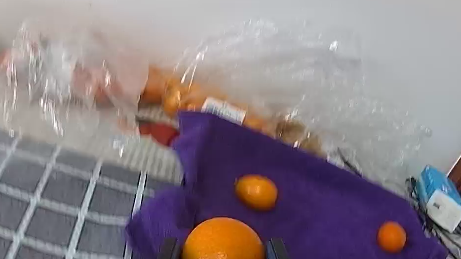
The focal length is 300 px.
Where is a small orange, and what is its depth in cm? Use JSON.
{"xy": [223, 257], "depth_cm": 10.3}
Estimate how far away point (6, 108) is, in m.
0.236
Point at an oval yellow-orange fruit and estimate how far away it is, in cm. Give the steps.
Pixel: (256, 191)
Edge pixels: (235, 185), (276, 198)
Size in pixels = sqrt((276 - 235)^2 + (198 - 185)^2) = 43 px
Real size: about 4.3 cm
Depth = focal length * real size / size in pixels = 300 * 4.3 / 43 = 30.0 cm
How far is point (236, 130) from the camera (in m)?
0.363
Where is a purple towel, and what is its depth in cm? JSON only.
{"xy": [327, 215], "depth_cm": 34.8}
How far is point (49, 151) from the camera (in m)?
0.244
